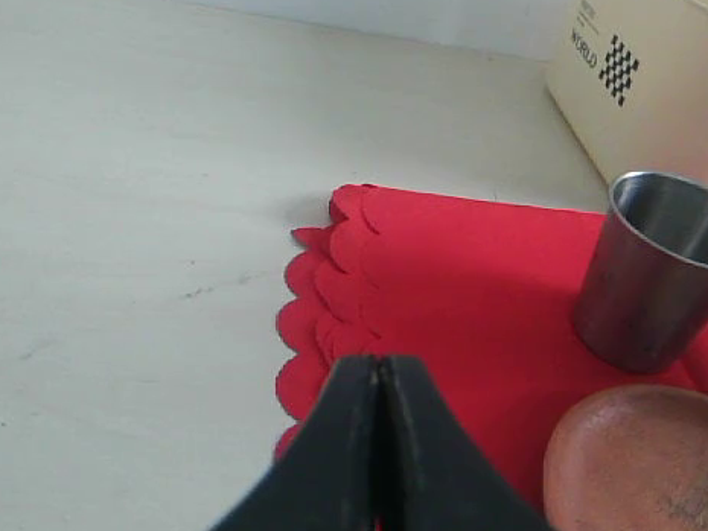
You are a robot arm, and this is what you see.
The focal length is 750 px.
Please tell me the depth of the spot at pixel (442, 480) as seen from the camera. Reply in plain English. 0.082 m or so.
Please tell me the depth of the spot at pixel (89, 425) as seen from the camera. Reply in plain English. 0.297 m or so.
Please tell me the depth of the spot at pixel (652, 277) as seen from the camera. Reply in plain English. 0.332 m or so.
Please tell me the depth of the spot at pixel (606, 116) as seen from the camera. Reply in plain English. 0.520 m or so.
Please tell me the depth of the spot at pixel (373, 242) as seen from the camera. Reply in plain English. 0.409 m or so.
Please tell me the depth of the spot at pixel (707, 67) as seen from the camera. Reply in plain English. 0.430 m or so.
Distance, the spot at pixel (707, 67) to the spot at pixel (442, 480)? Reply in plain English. Somewhere around 0.424 m.
